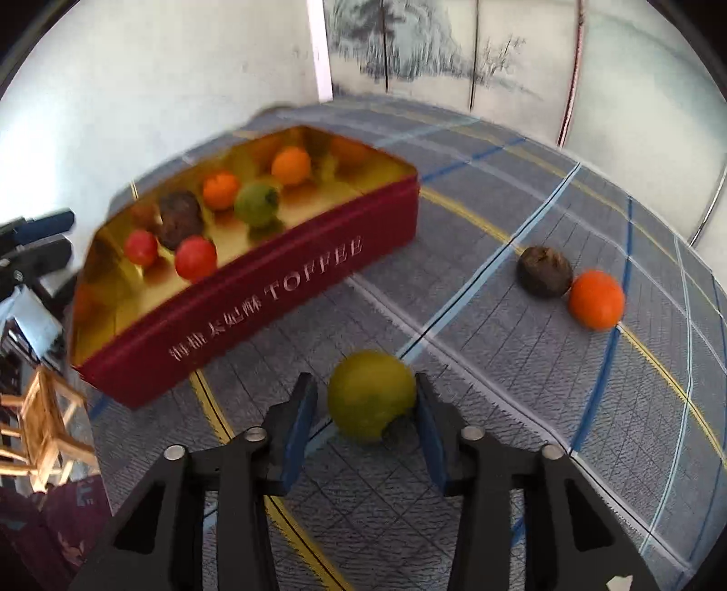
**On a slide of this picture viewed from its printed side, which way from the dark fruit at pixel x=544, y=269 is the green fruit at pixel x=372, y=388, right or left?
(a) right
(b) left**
b

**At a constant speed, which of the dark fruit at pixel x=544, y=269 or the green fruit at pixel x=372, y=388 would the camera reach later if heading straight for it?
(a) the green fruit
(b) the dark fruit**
b

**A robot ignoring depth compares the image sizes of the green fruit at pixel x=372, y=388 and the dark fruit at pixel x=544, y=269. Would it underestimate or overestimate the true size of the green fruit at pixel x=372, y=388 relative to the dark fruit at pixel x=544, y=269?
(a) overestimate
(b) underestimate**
a

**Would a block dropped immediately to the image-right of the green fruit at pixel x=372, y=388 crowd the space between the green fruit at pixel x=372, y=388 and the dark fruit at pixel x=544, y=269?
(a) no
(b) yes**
b

